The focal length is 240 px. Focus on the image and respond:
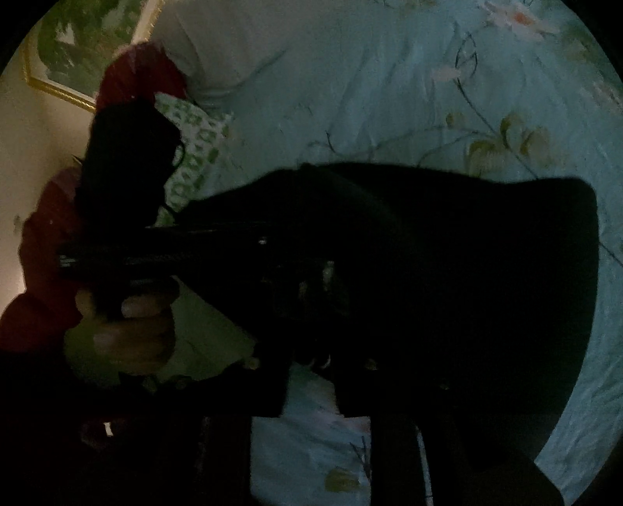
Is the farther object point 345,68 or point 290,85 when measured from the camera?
point 290,85

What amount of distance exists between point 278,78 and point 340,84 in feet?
0.48

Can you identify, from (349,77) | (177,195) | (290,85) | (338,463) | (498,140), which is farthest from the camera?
(177,195)

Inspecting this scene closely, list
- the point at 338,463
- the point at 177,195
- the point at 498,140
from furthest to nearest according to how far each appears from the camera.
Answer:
the point at 177,195 > the point at 338,463 > the point at 498,140

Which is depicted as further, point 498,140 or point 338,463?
point 338,463

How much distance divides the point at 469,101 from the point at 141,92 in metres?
0.60

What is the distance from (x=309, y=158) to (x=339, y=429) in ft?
0.83

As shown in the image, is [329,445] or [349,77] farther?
[349,77]

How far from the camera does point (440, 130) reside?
0.13 m

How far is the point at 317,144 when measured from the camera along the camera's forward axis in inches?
9.67

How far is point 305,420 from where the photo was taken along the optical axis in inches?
6.17

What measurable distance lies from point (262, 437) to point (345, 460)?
8.4 centimetres

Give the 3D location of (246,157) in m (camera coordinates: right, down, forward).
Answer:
(-0.093, -0.146, 0.319)

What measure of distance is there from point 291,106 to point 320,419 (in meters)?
0.36

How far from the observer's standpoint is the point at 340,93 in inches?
9.28

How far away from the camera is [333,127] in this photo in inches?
9.35

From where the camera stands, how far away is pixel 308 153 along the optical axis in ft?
0.81

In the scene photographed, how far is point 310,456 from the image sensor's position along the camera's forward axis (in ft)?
0.47

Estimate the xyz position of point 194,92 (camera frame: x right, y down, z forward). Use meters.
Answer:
(-0.297, -0.426, 0.454)

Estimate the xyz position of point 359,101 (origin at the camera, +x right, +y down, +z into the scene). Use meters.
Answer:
(0.053, -0.167, 0.212)

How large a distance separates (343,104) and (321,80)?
0.236 feet

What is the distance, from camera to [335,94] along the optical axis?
0.24 meters

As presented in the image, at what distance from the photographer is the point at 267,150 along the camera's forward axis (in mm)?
293
